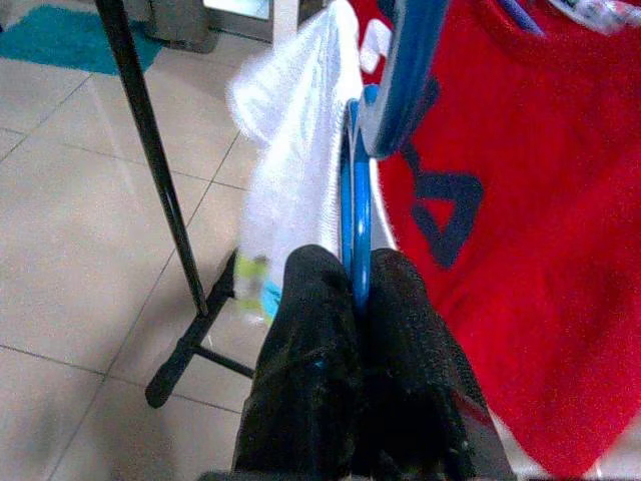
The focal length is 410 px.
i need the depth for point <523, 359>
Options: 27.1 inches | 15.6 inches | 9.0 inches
9.0 inches
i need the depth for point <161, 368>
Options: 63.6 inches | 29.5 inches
29.5 inches
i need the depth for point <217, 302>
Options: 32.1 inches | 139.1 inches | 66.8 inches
32.1 inches
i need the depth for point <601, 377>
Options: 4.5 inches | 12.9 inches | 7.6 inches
7.6 inches
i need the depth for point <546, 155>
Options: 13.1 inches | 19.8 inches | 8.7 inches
8.7 inches
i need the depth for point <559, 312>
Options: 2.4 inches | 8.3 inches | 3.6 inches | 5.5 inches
8.3 inches
